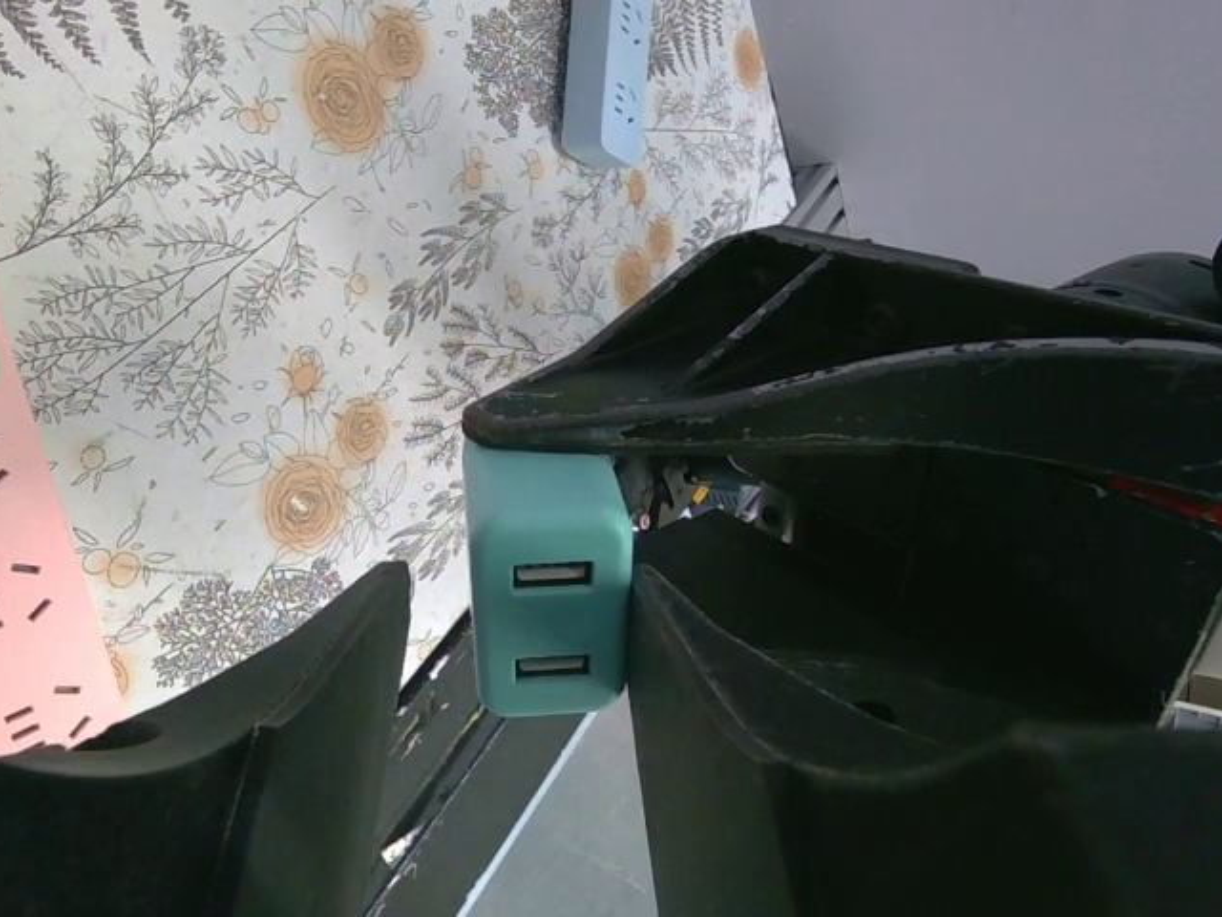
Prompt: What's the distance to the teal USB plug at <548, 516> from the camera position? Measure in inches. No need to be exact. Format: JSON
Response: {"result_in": 5}

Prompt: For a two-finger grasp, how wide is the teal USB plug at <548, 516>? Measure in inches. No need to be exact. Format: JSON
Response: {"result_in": 1}

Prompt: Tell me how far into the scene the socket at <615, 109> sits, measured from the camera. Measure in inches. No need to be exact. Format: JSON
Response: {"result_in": 17}

